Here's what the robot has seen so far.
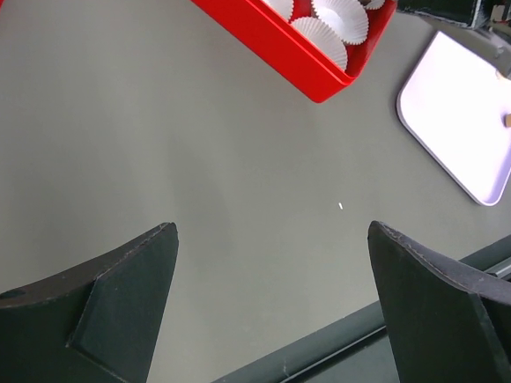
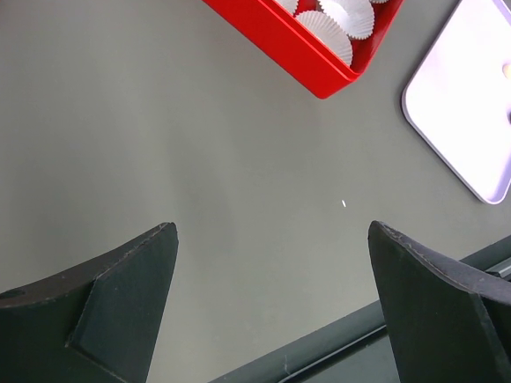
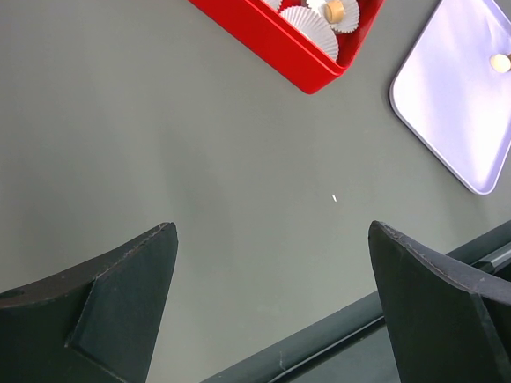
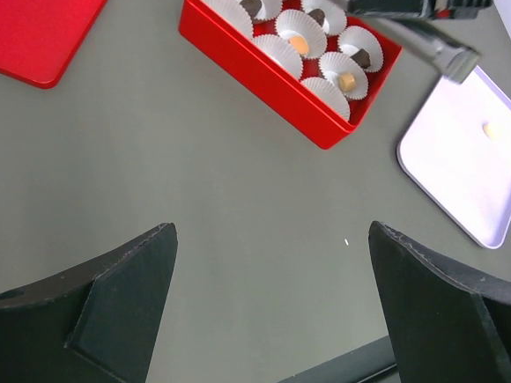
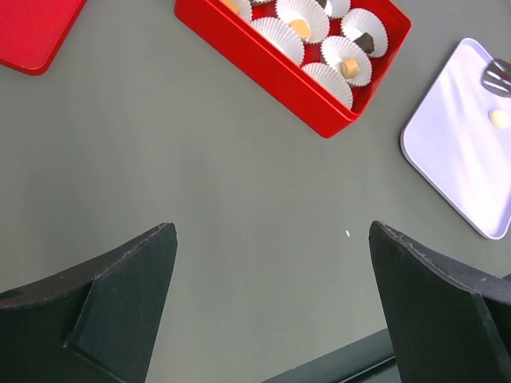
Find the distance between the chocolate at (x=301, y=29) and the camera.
17.4 in
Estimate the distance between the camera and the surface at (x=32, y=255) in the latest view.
11.7 in
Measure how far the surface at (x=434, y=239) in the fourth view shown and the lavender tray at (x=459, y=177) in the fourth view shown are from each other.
4.8 in
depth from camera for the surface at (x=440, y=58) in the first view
19.0 in
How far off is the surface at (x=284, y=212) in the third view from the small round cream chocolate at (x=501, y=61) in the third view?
17.8 in
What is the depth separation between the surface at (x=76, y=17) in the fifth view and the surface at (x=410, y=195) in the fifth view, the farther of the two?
4.0 in
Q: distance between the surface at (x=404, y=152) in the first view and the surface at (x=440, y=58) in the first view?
6.7 in
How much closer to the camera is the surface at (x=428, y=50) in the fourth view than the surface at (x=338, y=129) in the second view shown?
5.0 in
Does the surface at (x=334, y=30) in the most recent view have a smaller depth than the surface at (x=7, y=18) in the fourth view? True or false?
False
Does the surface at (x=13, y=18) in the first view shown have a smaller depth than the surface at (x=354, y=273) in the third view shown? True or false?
True
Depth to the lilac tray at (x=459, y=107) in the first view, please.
19.1 in
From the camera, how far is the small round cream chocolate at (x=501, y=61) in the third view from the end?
20.4 in
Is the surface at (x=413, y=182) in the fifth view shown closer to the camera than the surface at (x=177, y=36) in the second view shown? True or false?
False
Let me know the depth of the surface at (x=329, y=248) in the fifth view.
15.6 in
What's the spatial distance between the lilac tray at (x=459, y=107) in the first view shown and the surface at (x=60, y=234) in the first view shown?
20.6 in
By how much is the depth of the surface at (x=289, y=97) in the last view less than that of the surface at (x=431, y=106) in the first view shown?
2.5 in
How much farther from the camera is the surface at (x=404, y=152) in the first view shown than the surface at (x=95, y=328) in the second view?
13.8 in
